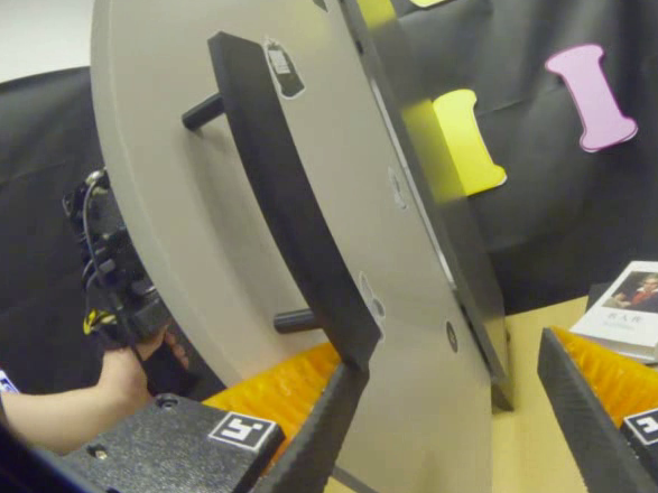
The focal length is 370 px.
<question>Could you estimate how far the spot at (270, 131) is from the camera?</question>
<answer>0.116 meters</answer>
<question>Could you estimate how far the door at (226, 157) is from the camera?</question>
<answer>0.154 meters</answer>
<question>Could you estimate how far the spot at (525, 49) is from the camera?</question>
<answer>0.650 meters</answer>
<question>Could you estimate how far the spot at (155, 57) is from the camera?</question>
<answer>0.117 meters</answer>
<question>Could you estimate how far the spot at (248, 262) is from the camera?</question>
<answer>0.154 meters</answer>
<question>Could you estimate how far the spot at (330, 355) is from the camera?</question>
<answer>0.142 meters</answer>
